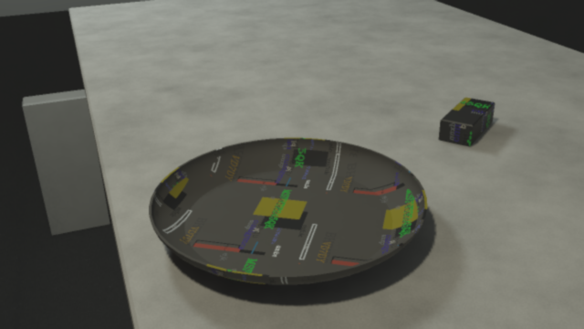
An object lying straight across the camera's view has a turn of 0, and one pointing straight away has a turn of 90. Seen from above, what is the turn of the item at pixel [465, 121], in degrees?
~57°
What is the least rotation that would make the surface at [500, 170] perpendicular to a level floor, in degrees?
~90°
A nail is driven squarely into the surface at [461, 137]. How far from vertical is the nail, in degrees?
~90°
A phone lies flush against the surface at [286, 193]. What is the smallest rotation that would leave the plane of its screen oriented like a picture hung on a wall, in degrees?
~90°
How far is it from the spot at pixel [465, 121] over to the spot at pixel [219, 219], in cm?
~21 cm
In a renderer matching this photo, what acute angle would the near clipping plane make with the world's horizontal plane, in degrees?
~63°
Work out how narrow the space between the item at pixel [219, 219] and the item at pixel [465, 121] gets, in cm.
~8 cm
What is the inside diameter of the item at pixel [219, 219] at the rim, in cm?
~16 cm
